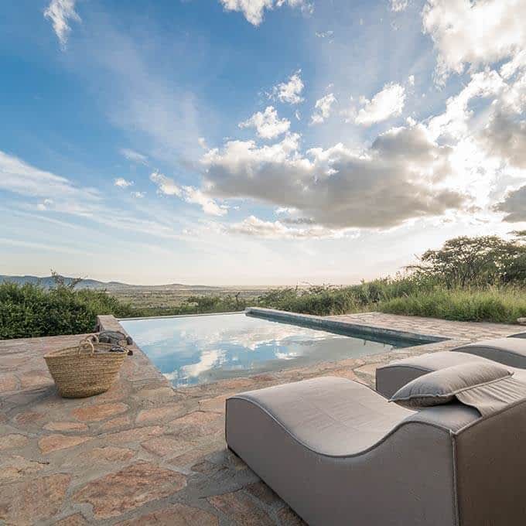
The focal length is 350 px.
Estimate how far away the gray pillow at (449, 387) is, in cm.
108.7
